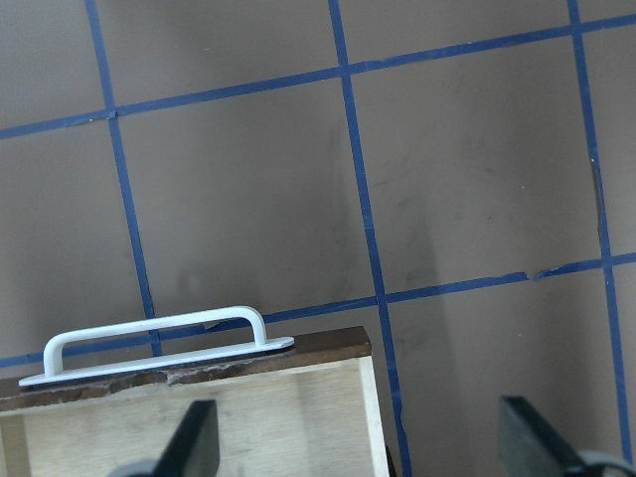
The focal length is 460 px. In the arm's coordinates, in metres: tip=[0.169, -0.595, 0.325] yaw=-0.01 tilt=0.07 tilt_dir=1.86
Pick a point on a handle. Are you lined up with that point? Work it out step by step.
Handle: at (54, 367)
Where the gripper would land: (339, 286)
Offset right in the picture ≈ -0.218 m
Offset up in the picture ≈ -0.038 m
Picture right, in the arm's axes = (cos(yaw), sin(yaw)) = (cos(-0.01), sin(-0.01)) = (1.000, -0.010)
Picture up, in the arm's axes = (-sin(yaw), cos(yaw)) = (0.010, 1.000)
Move = offset right * picture right + offset up * picture up = -0.218 * (1.000, -0.010) + (-0.038) * (0.010, 1.000) = (-0.218, -0.036) m
New position = tip + move = (0.169, -0.595) + (-0.218, -0.036) = (-0.049, -0.631) m
Length of the move = sqrt((-0.218)^2 + (-0.036)^2) = 0.221 m
Lined up (within 0.02 m)? 0.221 >= 0.02, so no
